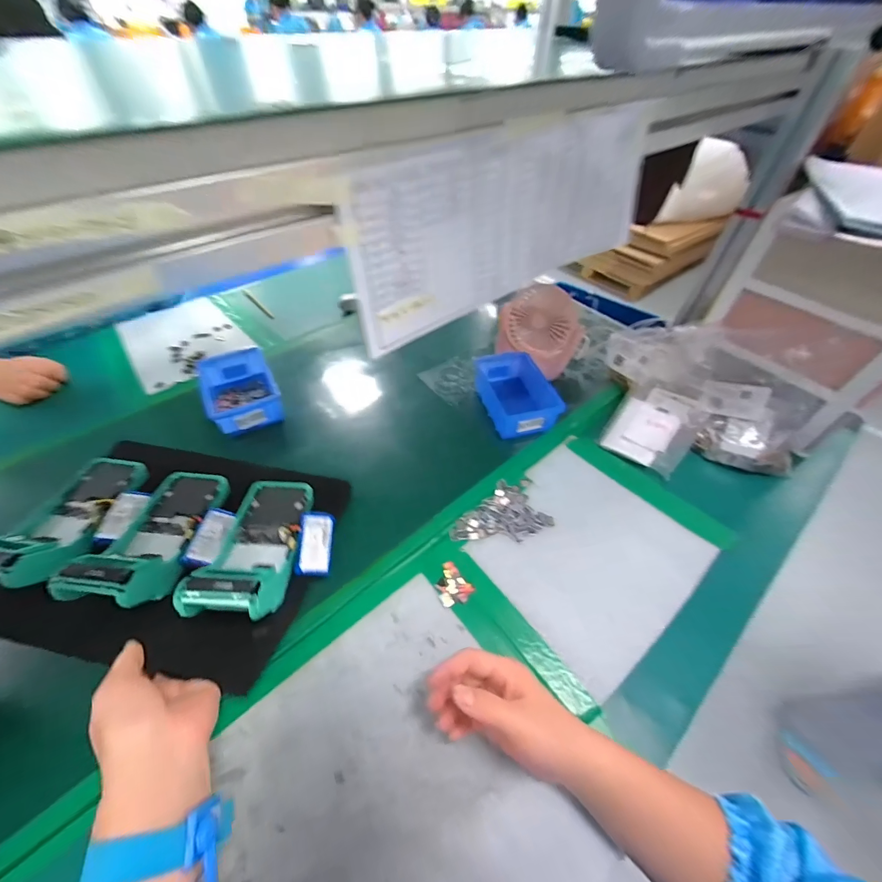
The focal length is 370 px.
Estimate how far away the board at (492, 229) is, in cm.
27.3
